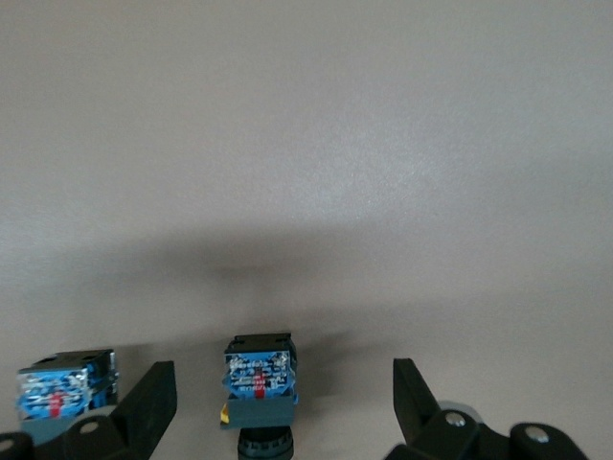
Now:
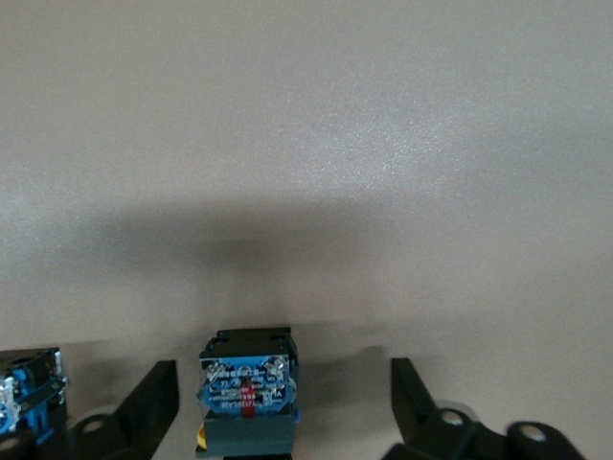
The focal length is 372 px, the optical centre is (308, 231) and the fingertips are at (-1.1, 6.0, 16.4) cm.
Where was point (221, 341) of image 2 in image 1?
[239, 343]
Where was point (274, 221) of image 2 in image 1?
[281, 250]
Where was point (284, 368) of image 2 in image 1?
[286, 362]
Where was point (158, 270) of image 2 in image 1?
[190, 289]
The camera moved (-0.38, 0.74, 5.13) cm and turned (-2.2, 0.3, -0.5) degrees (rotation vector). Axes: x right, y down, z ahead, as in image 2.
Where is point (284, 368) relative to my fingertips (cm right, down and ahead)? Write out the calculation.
Match in image 1: (286, 362)
Lens distortion: small
Without the rotation = (286, 362) rotated by (2.2, -0.3, 0.5) degrees = (283, 346)
Disparity in y = 346 − 368 = -22 px
Pixels from centre = 346 − 231 = 115 px
Depth = (focal length × move down − pixels from centre × move ahead) / disparity = (372 × 0.74 − 115 × 5.13) / (-22) = (275.28 − 589.95) / (-22) = -314.67 / (-22) = 14.3 cm
Right of the camera = (x − centre x) × depth / focal length = (284 − 308) × 14.3 / 372 = -0.9 cm
Down from the camera = (y − centre y) × depth / focal length = (368 − 231) × 14.3 / 372 = 5.3 cm
Offset = (right, down, depth) − fingertips = (-0.9, 5.3, 14.3) − (-1.1, 6.0, 16.4) = (0.2, -0.7, -2.1) cm
Is that point where the fingertips would close? yes
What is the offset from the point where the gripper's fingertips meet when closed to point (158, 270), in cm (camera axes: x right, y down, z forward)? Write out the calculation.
Match in image 1: (190, 289)
Lens distortion: small
Without the rotation = (190, 289) rotated by (2.2, -0.3, 0.5) degrees = (188, 273)
Disparity in x = 188 − 158 = 30 px
Pixels from centre = 188 − 308 = -120 px
Depth = (focal length × move right − pixels from centre × move ahead) / disparity = (372 × (-0.38) − (-120) × 5.13) / 30 = (-141.36 − (-615.6)) / 30 = 474.24 / 30 = 15.8 cm
Right of the camera = (x − centre x) × depth / focal length = (158 − 308) × 15.8 / 372 = -6.4 cm
Down from the camera = (y − centre y) × depth / focal length = (270 − 231) × 15.8 / 372 = 1.7 cm
Offset = (right, down, depth) − fingertips = (-6.4, 1.7, 15.8) − (-1.1, 6.0, 16.4) = (-5.3, -4.3, -0.6) cm
Is that point where the fingertips would close? no
